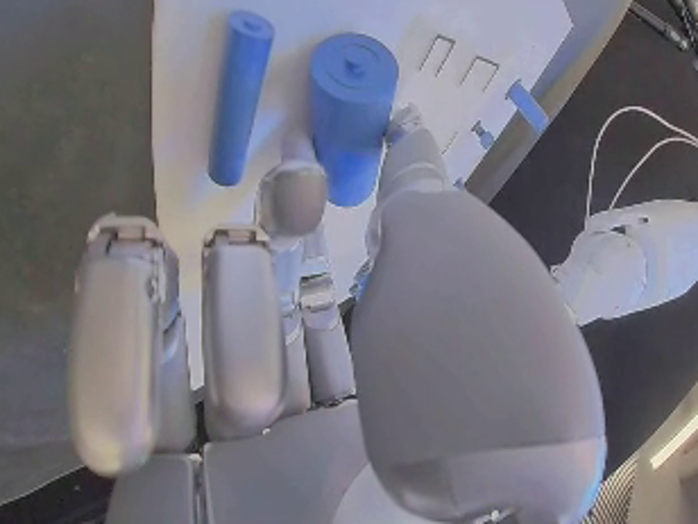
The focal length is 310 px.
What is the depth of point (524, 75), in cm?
28.6
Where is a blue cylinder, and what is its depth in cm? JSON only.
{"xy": [248, 41], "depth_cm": 7.7}
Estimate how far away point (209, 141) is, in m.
0.100
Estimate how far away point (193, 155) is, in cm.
10.6
